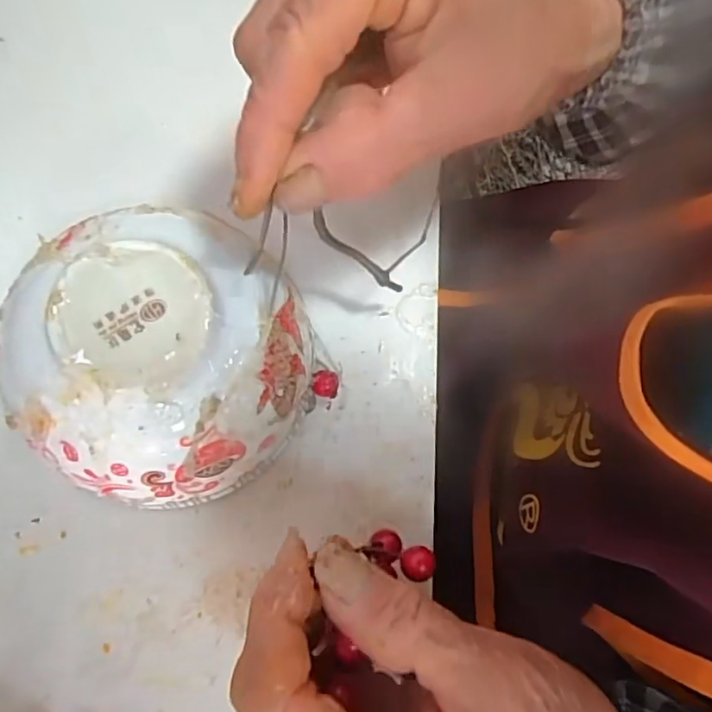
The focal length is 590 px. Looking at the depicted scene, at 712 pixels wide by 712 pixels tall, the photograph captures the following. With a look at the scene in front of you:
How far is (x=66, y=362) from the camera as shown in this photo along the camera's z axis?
0.168 m

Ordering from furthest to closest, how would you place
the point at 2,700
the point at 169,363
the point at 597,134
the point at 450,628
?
the point at 597,134, the point at 2,700, the point at 169,363, the point at 450,628

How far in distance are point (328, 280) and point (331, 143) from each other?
3.61 inches

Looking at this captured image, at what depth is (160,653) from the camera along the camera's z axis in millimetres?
204

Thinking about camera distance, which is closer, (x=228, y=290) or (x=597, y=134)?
(x=228, y=290)

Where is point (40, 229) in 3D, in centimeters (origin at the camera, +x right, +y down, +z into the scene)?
(-12.8, -5.2, 23.8)

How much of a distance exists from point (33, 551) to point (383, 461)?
0.132 metres

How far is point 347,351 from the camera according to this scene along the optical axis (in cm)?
24.1

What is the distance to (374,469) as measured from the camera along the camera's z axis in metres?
0.229

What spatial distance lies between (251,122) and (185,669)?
0.181 m

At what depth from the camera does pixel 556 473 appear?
24.6 cm

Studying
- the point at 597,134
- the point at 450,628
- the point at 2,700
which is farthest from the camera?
the point at 597,134

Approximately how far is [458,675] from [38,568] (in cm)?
15.2

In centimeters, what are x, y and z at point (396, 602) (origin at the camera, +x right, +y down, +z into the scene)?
(1.1, 6.5, 15.4)

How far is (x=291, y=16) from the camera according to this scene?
147 millimetres

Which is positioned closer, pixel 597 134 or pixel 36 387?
pixel 36 387

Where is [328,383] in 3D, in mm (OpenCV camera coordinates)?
(-11, 11, 225)

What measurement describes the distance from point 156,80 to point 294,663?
24.6cm

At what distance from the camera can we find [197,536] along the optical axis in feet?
0.711

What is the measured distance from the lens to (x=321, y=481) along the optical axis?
0.227 meters

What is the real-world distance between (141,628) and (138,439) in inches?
3.02

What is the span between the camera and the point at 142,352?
174 mm

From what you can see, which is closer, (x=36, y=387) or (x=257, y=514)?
(x=36, y=387)
